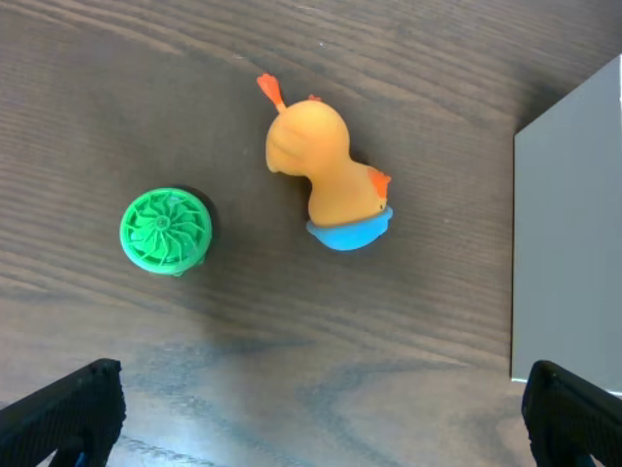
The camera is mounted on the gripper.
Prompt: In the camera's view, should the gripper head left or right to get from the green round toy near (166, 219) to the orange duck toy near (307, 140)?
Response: right

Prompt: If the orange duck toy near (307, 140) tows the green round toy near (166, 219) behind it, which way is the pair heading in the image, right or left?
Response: right

